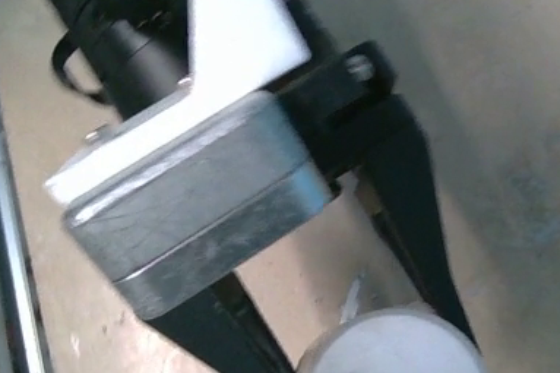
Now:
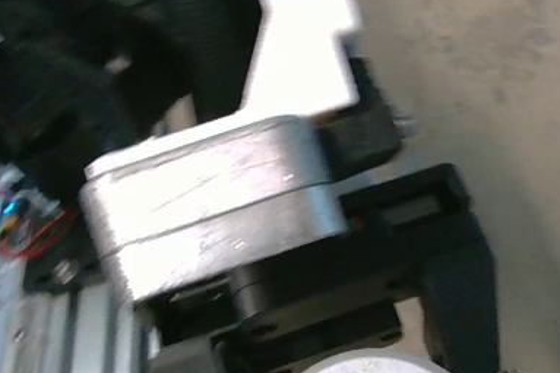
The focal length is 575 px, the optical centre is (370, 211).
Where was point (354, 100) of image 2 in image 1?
moved
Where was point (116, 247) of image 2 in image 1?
moved
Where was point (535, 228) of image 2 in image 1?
[415, 37]
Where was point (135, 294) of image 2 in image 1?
moved
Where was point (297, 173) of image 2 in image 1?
moved
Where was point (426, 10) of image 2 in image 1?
out of view
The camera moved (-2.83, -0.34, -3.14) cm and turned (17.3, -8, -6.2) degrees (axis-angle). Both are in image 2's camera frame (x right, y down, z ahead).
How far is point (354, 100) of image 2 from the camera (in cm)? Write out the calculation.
In image 1: it moved, so can't triangulate
Depth by eye ~ 10.8 cm
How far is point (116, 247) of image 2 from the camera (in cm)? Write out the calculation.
In image 1: it moved, so can't triangulate
Depth by eye ~ 9.6 cm
